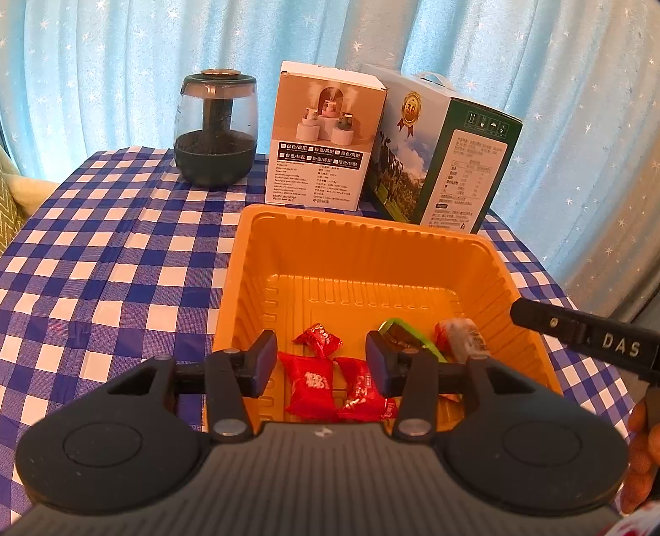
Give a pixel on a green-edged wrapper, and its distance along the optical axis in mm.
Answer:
(405,333), 249 mm

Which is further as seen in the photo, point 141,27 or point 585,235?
point 585,235

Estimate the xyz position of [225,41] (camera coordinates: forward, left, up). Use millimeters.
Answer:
(509, 216, 474)

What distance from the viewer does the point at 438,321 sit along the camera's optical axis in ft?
1.032

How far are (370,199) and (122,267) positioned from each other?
36.2cm

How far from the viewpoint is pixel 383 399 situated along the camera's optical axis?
0.207m

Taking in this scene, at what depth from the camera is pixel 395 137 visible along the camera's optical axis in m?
0.393

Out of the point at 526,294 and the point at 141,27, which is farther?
the point at 141,27

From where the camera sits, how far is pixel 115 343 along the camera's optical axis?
220 mm

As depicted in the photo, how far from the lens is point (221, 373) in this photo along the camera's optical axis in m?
0.084

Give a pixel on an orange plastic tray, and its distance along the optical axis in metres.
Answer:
[365, 251], 0.313 metres

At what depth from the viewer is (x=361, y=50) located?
46.2 cm

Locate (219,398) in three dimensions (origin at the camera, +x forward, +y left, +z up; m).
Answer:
(0.071, 0.027, -0.033)

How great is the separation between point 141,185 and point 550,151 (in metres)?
0.883

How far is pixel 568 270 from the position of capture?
2.949ft

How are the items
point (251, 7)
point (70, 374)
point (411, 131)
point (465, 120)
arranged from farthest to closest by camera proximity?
point (251, 7) > point (411, 131) > point (465, 120) > point (70, 374)

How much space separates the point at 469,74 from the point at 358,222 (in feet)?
1.592

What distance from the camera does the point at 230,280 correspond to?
21.7 centimetres

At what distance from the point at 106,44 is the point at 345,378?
88.6cm
